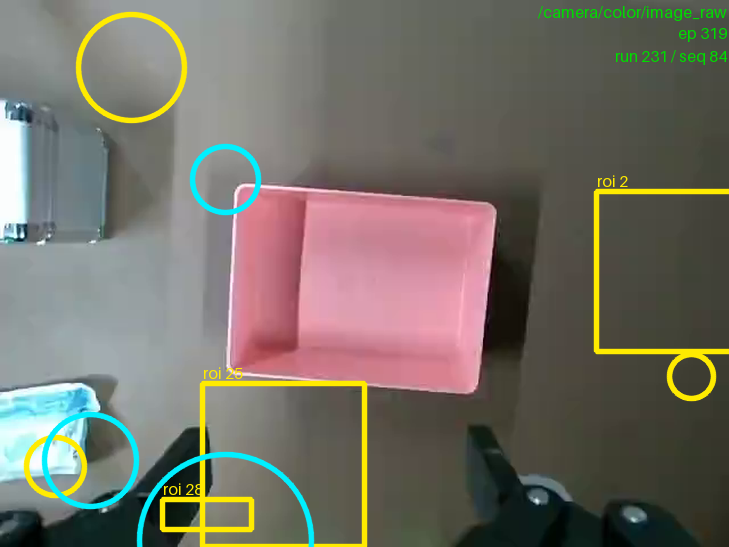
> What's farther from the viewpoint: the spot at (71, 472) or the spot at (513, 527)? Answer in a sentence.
Comparing how far the spot at (71, 472) and the spot at (513, 527) are from the camera, the farther is the spot at (71, 472).
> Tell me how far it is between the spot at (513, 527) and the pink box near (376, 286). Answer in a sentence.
As the crow flies, the spot at (513, 527) to the pink box near (376, 286) is 55.6 cm.
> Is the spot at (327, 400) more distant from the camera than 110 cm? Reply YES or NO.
NO
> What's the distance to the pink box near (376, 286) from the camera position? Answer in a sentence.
From where the picture was taken, the pink box near (376, 286) is about 64.0 cm away.
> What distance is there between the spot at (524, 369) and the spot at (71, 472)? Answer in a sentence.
Taking depth into account, the spot at (524, 369) and the spot at (71, 472) are 70.5 cm apart.
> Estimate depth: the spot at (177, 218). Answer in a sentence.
The estimated depth of the spot at (177, 218) from the camera is 64.2 cm.
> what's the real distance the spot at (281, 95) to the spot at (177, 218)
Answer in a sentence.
The spot at (177, 218) lies at a distance from the spot at (281, 95) of about 23.3 cm.
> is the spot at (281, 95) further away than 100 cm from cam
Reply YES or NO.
NO
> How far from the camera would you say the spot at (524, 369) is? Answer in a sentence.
The distance between the lens and the spot at (524, 369) is 65.3 cm.
